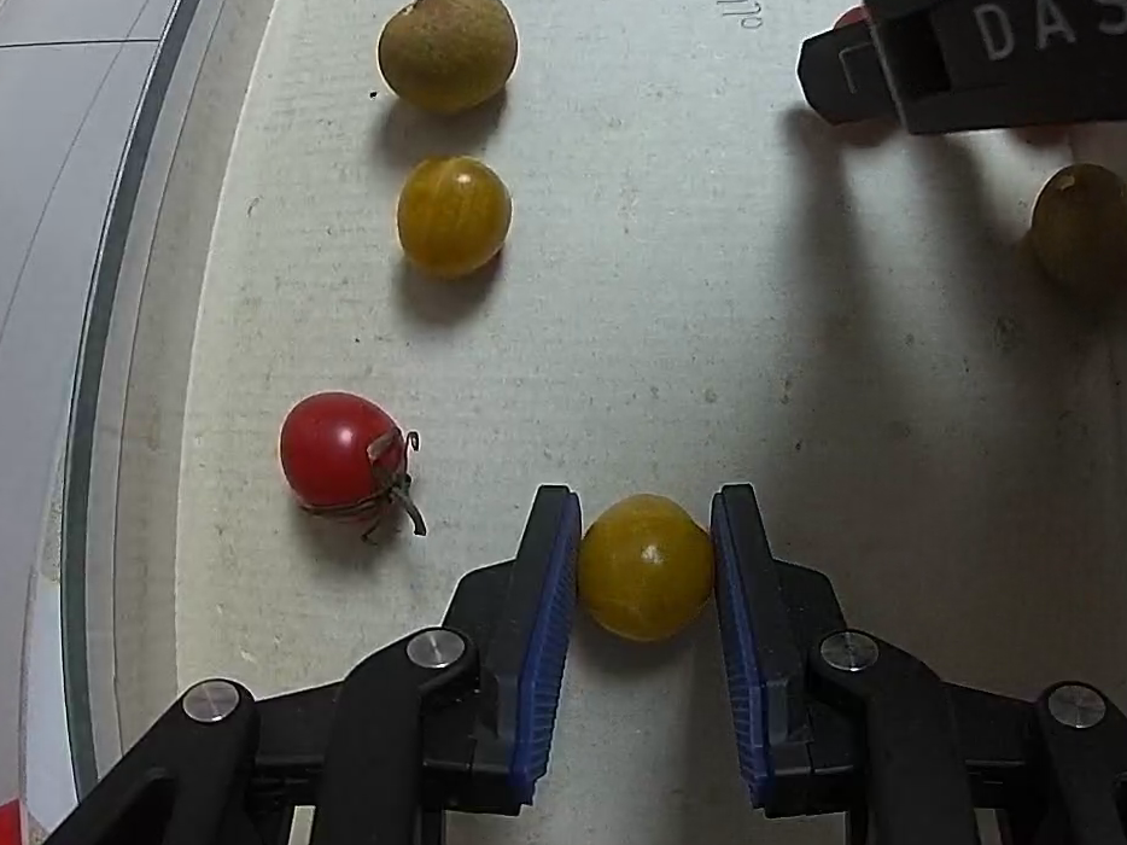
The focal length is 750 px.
Considering the gripper fingers open to 0.0093 meters, is the yellow tomato near (456, 208) narrow enough to fit between them? no
Which way sideways should the red tomato near (342, 448) move so that it sits halfway across the photo horizontally? right
